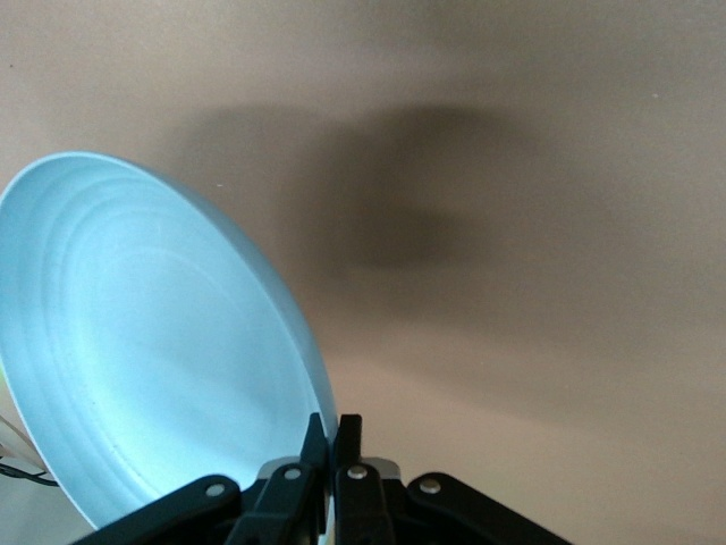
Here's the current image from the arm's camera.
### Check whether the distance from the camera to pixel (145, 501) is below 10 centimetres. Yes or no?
No.

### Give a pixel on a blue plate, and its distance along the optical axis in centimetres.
(149, 353), 20.9 centimetres

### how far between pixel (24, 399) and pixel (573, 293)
Roughly 28.4 centimetres in a straight line.

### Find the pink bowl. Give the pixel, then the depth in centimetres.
I don't see a pink bowl.

